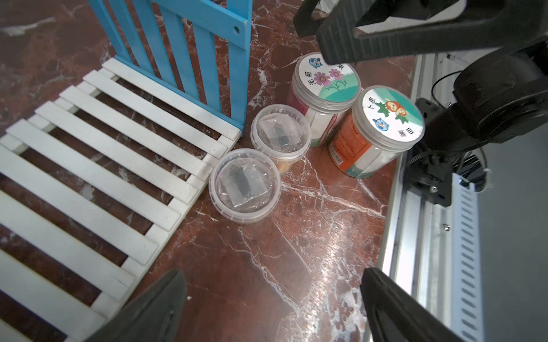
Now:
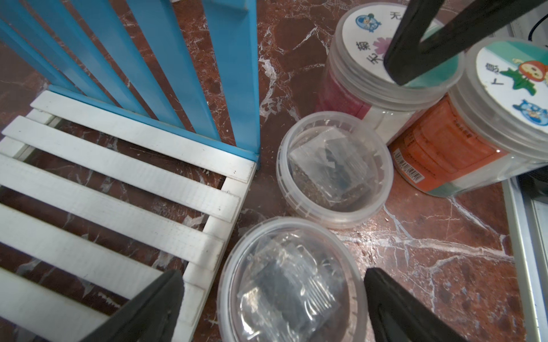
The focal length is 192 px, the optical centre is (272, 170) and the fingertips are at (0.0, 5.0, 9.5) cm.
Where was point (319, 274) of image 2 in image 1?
[261, 177]
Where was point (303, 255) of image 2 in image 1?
[256, 168]
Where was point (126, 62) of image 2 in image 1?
[178, 53]
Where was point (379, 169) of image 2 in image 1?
[305, 140]
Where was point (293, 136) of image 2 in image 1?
[263, 114]
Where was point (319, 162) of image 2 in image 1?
[274, 129]
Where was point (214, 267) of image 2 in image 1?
[206, 179]
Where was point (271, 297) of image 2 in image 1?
[236, 181]
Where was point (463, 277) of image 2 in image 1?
[352, 221]
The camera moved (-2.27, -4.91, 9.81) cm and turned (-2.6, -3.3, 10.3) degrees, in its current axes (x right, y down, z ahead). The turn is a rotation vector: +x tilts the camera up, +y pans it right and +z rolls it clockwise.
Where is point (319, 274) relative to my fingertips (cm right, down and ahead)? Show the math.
In image 1: (261, 177)
Lens distortion: small
With the camera's turn undone = (261, 177) rotated by (2.6, 3.3, -10.3) degrees = (273, 169)
Disparity in y = 169 − 274 = -105 px
Pixels from centre = 169 − 170 = -1 px
Depth = (focal length × move down − pixels from centre × move ahead) / disparity = (192 × (-4.91) − (-1) × 9.81) / (-105) = (-942.72 − (-9.81)) / (-105) = -932.91 / (-105) = 8.9 cm
Right of the camera ≈ 2.2 cm
Down from the camera ≈ 4.5 cm
From the fingertips = (right, down, depth) − fingertips = (2.2, 4.5, 8.9) − (0.0, 5.0, 9.5) = (2.2, -0.5, -0.6) cm
If I closed now, would that point be between the fingertips? maybe
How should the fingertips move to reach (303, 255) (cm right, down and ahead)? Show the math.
In image 1: (256, 168)
Lens distortion: small
With the camera's turn undone = (256, 168) rotated by (2.6, 3.3, -10.3) degrees = (266, 161)
Disparity in y = 161 − 255 = -94 px
Pixels from centre = 161 − 170 = -9 px
Depth = (focal length × move down − pixels from centre × move ahead) / disparity = (192 × (-4.91) − (-9) × 9.81) / (-94) = (-942.72 − (-88.29)) / (-94) = -854.43 / (-94) = 9.1 cm
Right of the camera ≈ 1.5 cm
Down from the camera ≈ 3.8 cm
From the fingertips = (right, down, depth) − fingertips = (1.5, 3.8, 9.1) − (0.0, 5.0, 9.5) = (1.5, -1.2, -0.4) cm
If I closed now, would that point be between the fingertips? maybe
